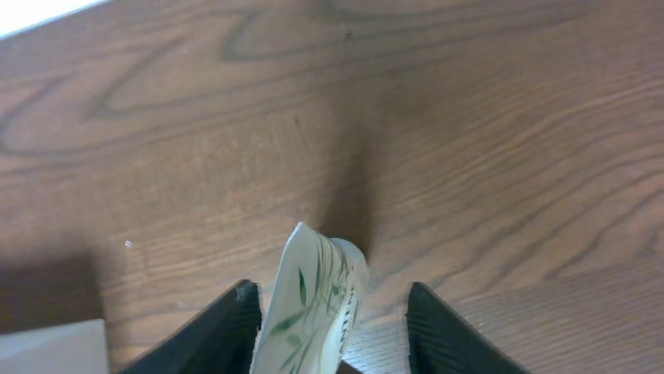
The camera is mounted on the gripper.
the spot at x=153, y=81 distance from viewpoint: 30.7 centimetres
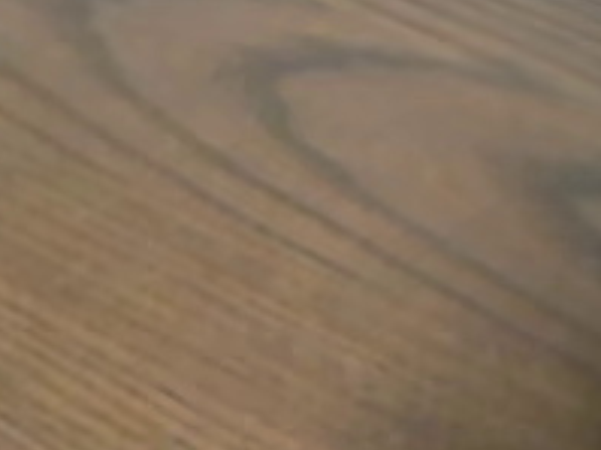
the spot at x=445, y=397 distance from viewpoint: 28.7 centimetres
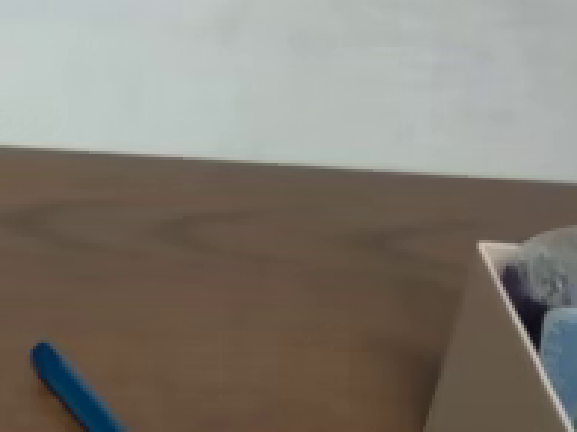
the spot at x=374, y=332 distance from viewpoint: 46.8 centimetres
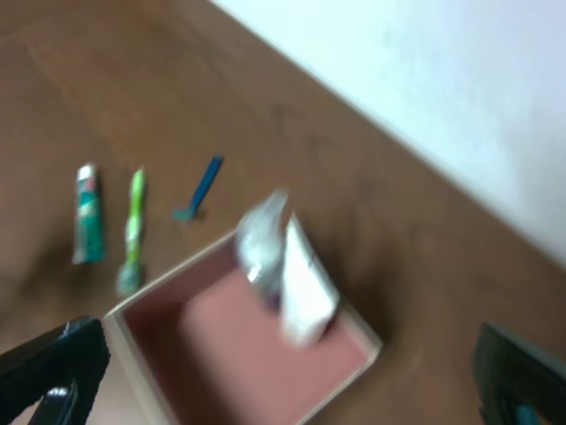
the spot at x=33, y=313 distance from viewpoint: 47.3 centimetres
